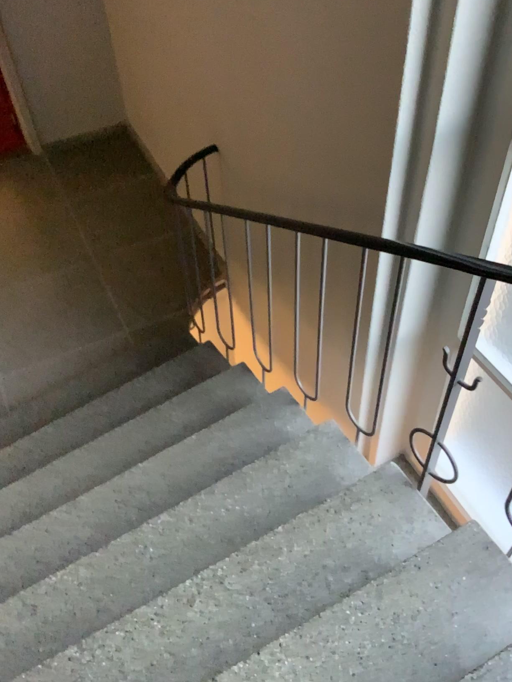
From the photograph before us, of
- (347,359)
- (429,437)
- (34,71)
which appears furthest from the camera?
(34,71)

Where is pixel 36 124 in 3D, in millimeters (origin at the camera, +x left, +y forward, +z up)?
(1589, 4781, 1573)

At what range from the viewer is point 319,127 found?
2.26 meters

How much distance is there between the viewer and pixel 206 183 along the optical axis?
142 inches

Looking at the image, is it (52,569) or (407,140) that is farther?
(52,569)

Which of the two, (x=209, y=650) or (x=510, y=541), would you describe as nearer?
(x=209, y=650)

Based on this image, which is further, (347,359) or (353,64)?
(347,359)

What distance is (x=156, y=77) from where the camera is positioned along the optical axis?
3860 millimetres

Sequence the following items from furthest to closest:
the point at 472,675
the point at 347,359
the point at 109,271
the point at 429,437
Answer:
1. the point at 109,271
2. the point at 347,359
3. the point at 429,437
4. the point at 472,675

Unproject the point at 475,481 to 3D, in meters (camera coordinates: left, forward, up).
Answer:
(-1.01, 3.14, -0.65)

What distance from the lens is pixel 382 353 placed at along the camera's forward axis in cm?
242

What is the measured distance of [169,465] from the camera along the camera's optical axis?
8.40 feet

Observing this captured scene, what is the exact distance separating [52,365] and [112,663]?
209 centimetres

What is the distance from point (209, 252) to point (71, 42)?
2.48 meters

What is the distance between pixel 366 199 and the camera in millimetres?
2160

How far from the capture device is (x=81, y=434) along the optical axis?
3.01 m

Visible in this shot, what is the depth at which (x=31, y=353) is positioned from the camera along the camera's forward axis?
3.71 m

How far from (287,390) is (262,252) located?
58cm

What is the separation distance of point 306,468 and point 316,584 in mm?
469

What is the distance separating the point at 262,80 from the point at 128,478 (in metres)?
1.59

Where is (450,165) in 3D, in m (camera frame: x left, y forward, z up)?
(-0.57, 1.95, 0.51)

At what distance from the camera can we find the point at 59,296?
4.00 metres

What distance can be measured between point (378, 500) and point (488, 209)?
922 mm
